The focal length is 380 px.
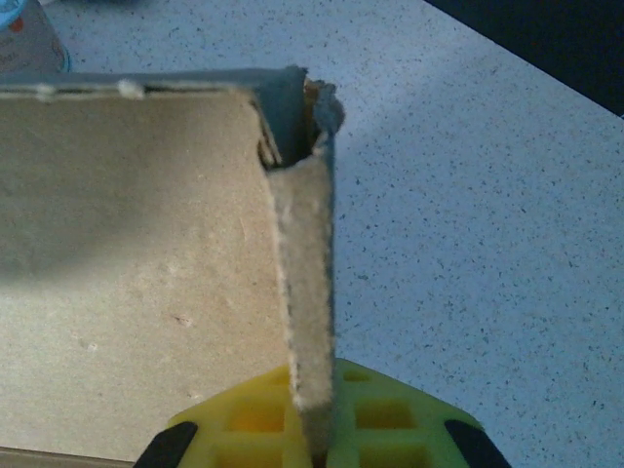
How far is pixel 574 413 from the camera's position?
10.76 inches

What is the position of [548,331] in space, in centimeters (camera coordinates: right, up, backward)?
(18.0, -7.1, -28.9)

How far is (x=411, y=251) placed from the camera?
0.29 metres

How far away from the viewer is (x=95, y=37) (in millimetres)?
286

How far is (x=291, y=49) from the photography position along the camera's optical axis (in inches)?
12.62

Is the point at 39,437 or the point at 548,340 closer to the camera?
the point at 39,437

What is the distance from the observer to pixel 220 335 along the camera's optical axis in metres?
0.11

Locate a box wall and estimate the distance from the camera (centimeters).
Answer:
(137, 263), 9.7 centimeters

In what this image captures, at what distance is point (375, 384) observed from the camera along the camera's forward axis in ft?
0.25

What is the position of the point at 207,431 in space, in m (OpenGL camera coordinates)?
(-0.017, -0.031, -0.060)

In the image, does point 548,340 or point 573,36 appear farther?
point 573,36

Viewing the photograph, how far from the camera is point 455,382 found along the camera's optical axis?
262 millimetres

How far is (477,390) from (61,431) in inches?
9.61

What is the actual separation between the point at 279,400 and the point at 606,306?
1.120 feet

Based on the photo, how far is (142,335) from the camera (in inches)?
4.32

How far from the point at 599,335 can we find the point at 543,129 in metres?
0.19

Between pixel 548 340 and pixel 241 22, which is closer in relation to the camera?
pixel 548 340

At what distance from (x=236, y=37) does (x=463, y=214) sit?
0.773 feet
